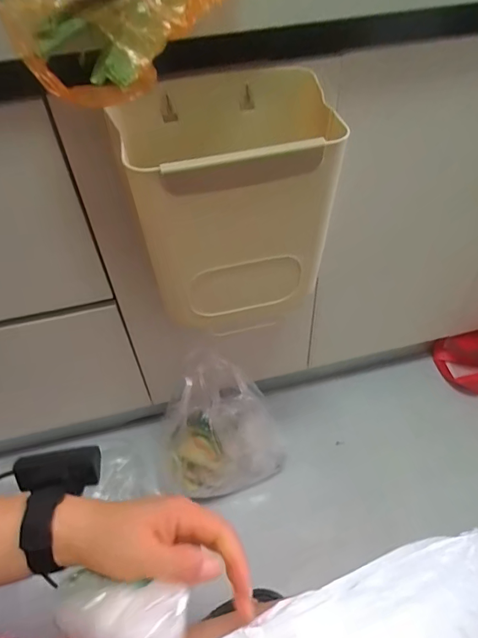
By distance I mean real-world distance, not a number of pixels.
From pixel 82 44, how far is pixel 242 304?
0.31 metres

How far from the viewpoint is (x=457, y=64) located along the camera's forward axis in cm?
56.9

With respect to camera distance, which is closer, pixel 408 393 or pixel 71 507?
pixel 71 507

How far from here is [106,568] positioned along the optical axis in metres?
0.32

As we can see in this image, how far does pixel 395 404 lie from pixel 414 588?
2.185ft

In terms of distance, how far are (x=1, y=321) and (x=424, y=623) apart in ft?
2.22

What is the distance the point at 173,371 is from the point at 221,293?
376 millimetres

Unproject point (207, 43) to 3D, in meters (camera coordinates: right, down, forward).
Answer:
(-0.032, -0.277, 0.430)

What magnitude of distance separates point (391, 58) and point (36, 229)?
1.719 ft

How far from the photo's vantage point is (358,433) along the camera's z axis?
0.99m

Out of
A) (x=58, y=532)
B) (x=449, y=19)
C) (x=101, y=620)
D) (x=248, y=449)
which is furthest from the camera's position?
(x=248, y=449)

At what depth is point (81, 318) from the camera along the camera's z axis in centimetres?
71.5

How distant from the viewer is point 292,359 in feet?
3.06

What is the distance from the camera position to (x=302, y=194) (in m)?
0.42

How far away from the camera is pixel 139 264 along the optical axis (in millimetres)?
702

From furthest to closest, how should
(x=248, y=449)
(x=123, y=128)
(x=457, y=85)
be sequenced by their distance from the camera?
(x=248, y=449) > (x=457, y=85) > (x=123, y=128)

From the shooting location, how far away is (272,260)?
0.49m

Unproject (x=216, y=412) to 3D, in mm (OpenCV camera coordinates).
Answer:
(-43, 175, 802)

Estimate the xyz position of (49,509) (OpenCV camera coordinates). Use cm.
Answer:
(-14.9, 15.0, 33.6)

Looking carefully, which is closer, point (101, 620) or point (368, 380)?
point (101, 620)

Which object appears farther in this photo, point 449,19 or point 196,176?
point 449,19

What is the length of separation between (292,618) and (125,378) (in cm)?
57.4

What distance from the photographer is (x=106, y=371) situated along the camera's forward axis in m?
0.82
